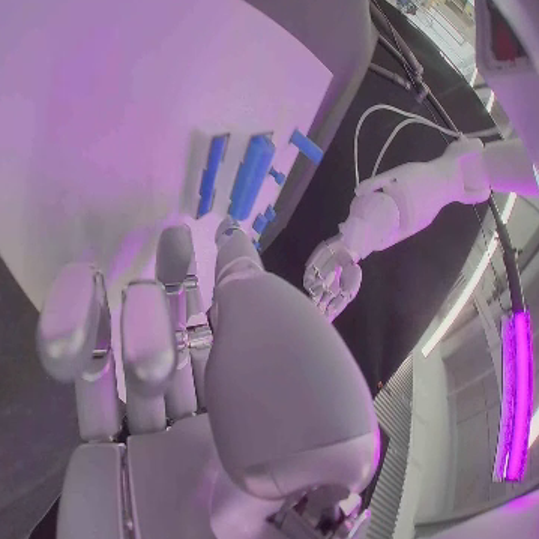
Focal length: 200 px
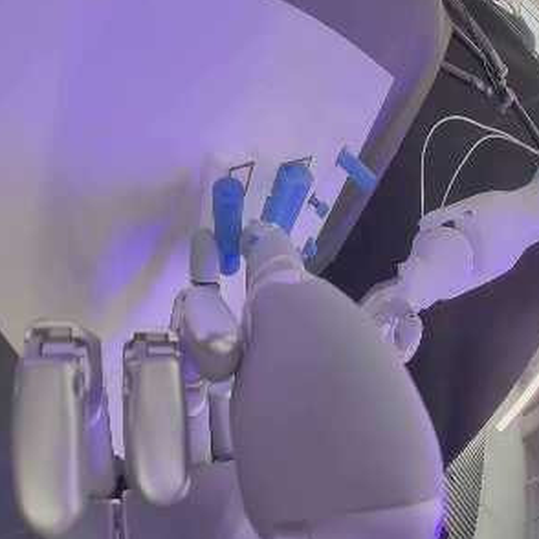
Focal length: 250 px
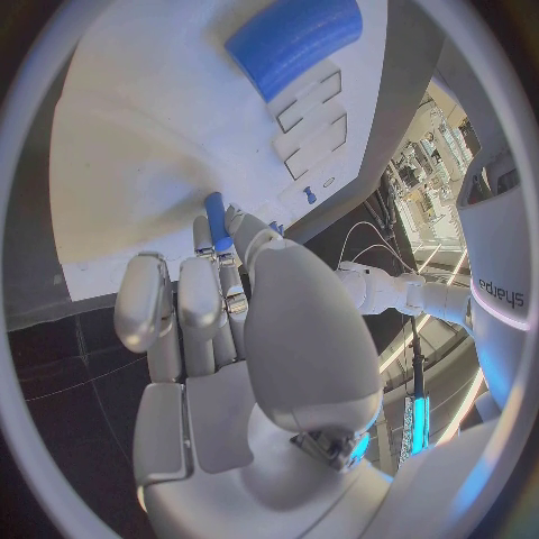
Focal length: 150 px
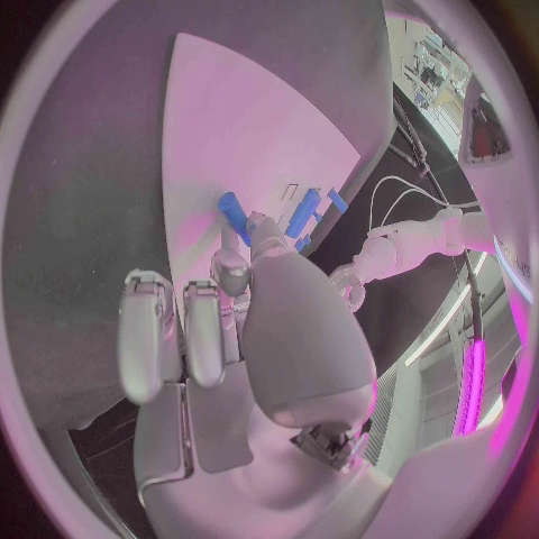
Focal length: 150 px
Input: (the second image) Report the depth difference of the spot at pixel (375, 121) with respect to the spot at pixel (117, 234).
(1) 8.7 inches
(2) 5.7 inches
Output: 1
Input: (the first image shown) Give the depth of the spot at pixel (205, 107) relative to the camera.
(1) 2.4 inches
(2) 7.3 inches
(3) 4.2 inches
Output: 3
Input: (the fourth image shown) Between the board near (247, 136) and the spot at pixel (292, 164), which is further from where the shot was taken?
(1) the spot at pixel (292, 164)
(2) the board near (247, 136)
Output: 1
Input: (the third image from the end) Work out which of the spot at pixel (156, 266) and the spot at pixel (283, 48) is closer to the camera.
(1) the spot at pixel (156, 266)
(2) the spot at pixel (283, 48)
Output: 2
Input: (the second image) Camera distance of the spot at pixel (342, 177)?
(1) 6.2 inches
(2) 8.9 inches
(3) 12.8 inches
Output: 3
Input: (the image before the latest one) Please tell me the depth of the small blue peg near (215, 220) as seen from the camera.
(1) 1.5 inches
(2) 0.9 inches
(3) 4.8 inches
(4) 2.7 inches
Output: 3
